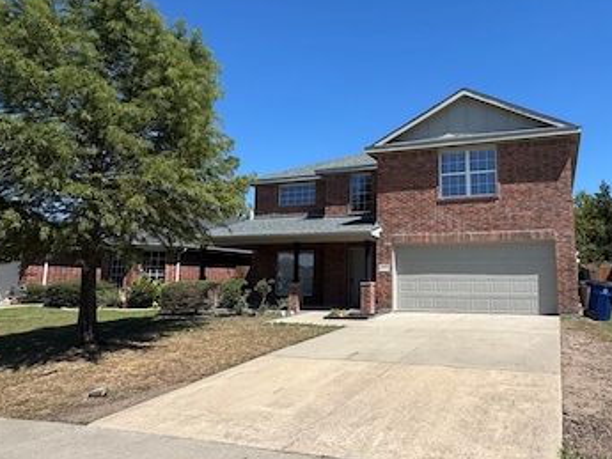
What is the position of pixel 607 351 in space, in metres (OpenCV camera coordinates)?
(6.08, 2.50, 9.28)

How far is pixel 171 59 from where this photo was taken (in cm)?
1189

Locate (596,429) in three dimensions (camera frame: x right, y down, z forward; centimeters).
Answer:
(335, 233, 535)

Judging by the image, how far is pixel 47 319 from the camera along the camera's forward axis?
772 inches

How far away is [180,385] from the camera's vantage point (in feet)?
29.9

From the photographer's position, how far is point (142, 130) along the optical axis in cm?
1185

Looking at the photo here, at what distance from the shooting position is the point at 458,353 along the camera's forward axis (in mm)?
9658

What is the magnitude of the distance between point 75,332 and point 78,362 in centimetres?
431

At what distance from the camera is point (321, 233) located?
17588 mm

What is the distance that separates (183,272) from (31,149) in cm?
1698

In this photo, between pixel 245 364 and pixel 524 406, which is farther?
pixel 245 364

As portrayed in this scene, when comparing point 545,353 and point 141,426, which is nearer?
point 141,426

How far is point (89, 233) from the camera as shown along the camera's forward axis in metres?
11.4

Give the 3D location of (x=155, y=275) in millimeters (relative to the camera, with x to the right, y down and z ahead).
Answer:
(-6951, 2188, 26014)

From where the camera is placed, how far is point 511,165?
15.8m

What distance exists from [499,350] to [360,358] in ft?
9.28

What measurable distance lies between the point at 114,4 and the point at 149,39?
110 centimetres

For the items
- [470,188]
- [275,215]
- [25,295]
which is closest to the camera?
[470,188]

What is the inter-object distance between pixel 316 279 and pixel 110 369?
36.6 ft

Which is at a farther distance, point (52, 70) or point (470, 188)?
point (470, 188)

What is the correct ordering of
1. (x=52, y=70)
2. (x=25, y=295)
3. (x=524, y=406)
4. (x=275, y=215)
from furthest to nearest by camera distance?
(x=25, y=295) > (x=275, y=215) > (x=52, y=70) > (x=524, y=406)

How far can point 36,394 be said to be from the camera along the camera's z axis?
9292 mm

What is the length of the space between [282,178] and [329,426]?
17674 millimetres
